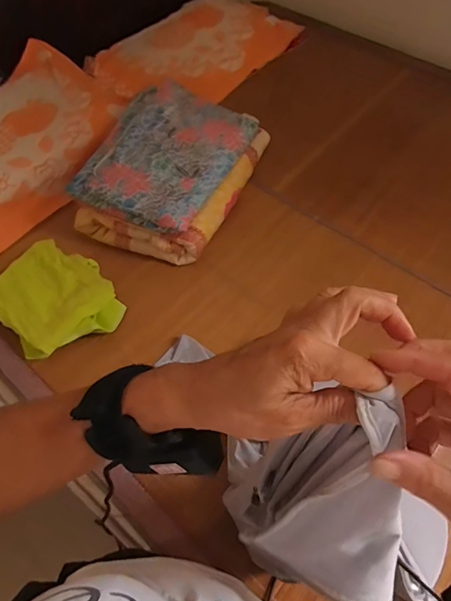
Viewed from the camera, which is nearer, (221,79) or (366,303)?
(366,303)

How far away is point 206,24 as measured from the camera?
132.3cm

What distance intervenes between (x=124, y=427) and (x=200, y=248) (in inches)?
27.49

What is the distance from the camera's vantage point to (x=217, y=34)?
4.313 ft

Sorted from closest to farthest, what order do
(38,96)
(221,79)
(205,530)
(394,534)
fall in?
(394,534) < (205,530) < (38,96) < (221,79)

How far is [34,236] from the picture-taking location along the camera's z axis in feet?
3.21

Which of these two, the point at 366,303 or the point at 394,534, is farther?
the point at 394,534

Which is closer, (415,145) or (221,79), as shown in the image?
(415,145)

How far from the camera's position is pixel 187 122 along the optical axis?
99.1 cm

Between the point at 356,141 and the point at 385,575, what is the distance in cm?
106.6

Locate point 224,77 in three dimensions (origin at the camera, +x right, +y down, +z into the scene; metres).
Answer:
(-0.004, -0.652, 1.260)

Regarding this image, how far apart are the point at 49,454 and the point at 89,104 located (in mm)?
1024

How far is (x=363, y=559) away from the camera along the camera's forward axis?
32.1 centimetres

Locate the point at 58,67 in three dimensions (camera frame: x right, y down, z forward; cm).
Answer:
(-45.6, -63.7, 117.9)

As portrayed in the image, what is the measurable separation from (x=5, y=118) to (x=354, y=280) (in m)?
0.92

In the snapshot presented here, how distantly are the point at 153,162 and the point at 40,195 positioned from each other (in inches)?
11.44

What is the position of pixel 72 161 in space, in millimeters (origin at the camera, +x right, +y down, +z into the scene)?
(-370, -336, 1042)

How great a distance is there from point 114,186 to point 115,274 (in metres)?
0.18

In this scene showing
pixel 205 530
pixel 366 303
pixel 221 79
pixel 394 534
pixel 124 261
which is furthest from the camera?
pixel 221 79

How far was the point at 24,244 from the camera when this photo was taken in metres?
0.96

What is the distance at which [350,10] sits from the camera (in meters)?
1.68

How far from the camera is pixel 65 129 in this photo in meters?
1.05

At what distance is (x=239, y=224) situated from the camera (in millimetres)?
990
